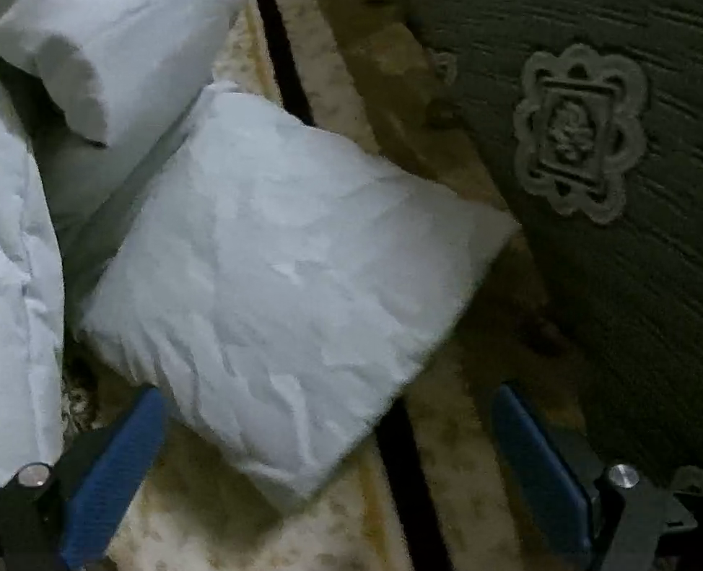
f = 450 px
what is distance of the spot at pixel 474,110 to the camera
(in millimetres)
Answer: 188
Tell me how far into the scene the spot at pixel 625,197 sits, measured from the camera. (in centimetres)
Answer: 12
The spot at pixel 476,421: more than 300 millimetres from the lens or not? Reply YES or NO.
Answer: NO.
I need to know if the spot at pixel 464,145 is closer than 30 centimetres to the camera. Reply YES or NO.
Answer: YES.
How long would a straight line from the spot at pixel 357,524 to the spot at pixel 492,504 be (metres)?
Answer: 0.05
